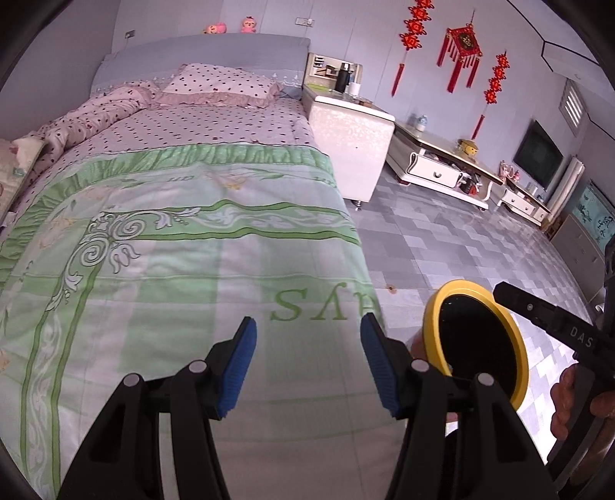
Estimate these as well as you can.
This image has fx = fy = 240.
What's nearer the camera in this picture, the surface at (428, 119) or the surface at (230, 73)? The surface at (230, 73)
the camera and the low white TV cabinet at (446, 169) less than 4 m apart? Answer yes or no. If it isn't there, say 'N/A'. Yes
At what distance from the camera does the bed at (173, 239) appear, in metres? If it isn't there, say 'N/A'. 0.36 m
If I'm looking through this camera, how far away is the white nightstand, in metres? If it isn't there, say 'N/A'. 1.11 m
